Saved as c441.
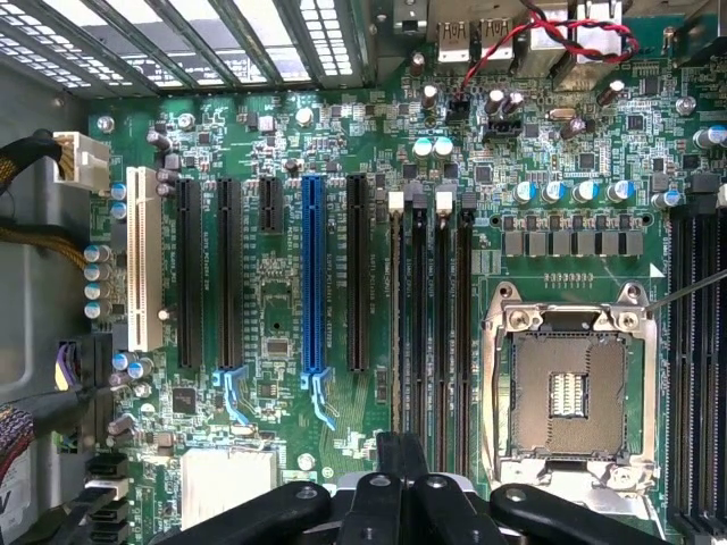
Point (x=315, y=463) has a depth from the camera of 21.6 cm.
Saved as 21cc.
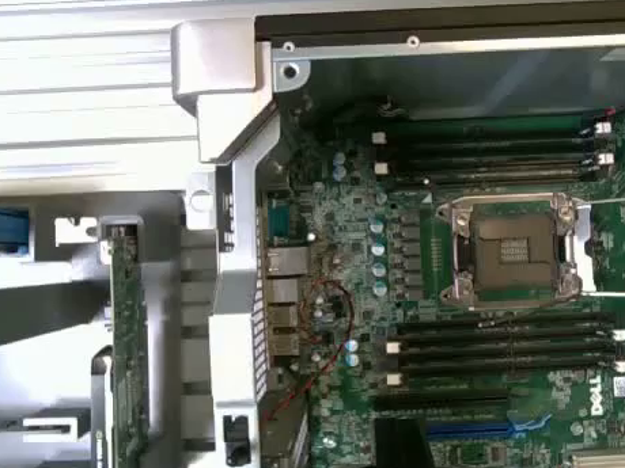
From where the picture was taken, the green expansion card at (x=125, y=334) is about 32.2 cm away.
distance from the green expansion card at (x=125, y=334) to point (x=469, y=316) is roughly 21.7 cm
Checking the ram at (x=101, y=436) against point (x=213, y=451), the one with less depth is the ram at (x=101, y=436).
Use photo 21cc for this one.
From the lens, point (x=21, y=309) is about 30.0 cm away.
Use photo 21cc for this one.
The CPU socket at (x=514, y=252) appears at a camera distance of 35.2 cm.
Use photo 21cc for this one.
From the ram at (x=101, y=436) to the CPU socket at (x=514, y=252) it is 27.7 cm.
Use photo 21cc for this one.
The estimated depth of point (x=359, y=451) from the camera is 35.6 cm.
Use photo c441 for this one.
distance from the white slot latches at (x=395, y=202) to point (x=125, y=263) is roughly 13.7 cm
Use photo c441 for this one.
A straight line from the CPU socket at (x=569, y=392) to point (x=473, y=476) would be 5.9 cm long.
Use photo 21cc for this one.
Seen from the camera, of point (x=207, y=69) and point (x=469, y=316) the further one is point (x=469, y=316).
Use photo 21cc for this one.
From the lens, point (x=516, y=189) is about 35.5 cm away.
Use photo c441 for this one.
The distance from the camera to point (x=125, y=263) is 22.1 cm.
